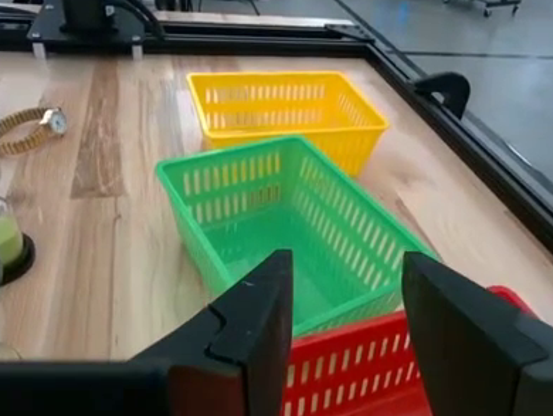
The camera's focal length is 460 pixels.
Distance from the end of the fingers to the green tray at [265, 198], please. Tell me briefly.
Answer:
About 9.9 inches.
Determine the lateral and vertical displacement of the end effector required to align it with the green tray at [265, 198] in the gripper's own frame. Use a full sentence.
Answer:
Move the gripper 1.6 inches to the left and 2.9 inches down.
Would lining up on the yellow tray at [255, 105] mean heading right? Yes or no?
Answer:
no
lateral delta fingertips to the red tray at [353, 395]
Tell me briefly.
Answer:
It comes to 0.6 inches to the right.
